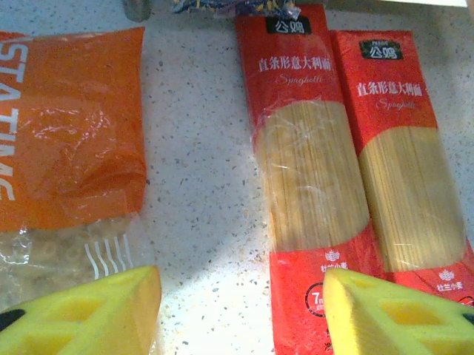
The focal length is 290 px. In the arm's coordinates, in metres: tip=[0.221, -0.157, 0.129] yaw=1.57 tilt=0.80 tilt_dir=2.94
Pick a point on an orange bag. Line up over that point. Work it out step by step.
Orange bag: at (67, 126)
Where the gripper would land: (206, 275)
Gap right in the picture ≈ -0.093 m
Gap up in the picture ≈ 0.086 m
Picture right, in the arm's axes = (cos(yaw), sin(yaw)) = (cos(1.57), sin(1.57)) = (0.001, 1.000)
Picture up, in the arm's axes = (-sin(yaw), cos(yaw)) = (-1.000, 0.001)
Move = gap right × picture right + gap up × picture up = -0.093 × (0.001, 1.000) + 0.086 × (-1.000, 0.001) = (-0.086, -0.093) m
New position = tip + move = (0.221, -0.157) + (-0.086, -0.093) = (0.135, -0.250) m
Length of the move = √((-0.086)² + (-0.093)²) = 0.127 m
Lined up to begin with (within 0.02 m)? 0.127 ≥ 0.02, so no
